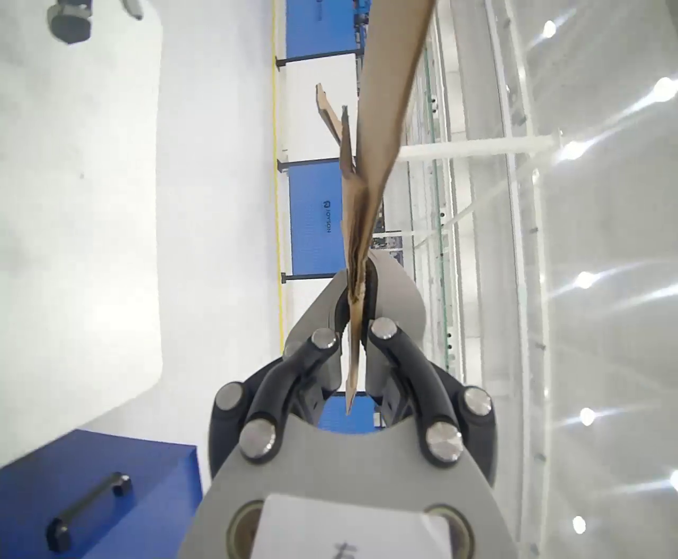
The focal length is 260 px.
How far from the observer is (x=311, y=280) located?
325.5 centimetres

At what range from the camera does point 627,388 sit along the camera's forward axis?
2756 millimetres

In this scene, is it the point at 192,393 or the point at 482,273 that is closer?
the point at 192,393

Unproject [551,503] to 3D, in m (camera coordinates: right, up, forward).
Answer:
(3.139, -3.573, 3.644)

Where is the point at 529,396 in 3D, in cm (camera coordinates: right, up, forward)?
(285.9, -193.7, 391.9)

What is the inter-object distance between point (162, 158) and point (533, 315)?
5.018 metres

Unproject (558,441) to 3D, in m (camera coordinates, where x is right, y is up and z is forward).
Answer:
(3.122, -2.498, 3.610)

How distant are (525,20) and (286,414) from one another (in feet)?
20.030

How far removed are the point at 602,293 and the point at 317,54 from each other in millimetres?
4913

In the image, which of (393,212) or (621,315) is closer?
(621,315)

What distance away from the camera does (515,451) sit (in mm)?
4279

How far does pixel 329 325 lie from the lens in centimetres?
9.6

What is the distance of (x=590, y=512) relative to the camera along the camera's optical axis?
3.086 metres

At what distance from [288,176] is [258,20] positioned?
6.339 ft

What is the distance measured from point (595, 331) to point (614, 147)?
2294 millimetres

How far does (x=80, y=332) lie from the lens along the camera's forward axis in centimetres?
45.1

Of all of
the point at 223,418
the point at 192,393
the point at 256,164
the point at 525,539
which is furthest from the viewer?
the point at 525,539

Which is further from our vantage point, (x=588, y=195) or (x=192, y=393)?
(x=588, y=195)

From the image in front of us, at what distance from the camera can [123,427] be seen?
1.170 meters

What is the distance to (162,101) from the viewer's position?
152.4cm

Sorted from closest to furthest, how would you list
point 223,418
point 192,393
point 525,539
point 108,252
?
point 223,418
point 108,252
point 192,393
point 525,539

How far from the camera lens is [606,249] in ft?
10.017

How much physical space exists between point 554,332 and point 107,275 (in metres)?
4.940
